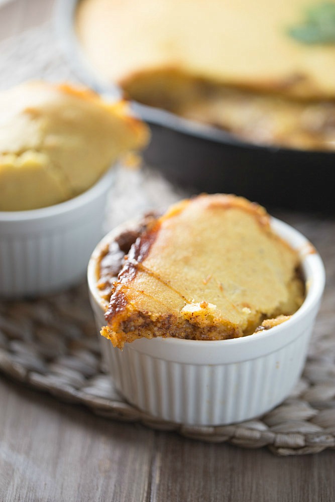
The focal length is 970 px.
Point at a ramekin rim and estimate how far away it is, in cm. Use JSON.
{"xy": [274, 331], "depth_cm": 35.8}
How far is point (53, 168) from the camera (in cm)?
43.9
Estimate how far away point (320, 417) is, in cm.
38.5
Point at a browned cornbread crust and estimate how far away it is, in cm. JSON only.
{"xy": [204, 274], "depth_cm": 36.6}
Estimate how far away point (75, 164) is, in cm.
44.4
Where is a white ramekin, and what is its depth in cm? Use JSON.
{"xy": [216, 363], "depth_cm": 35.7}
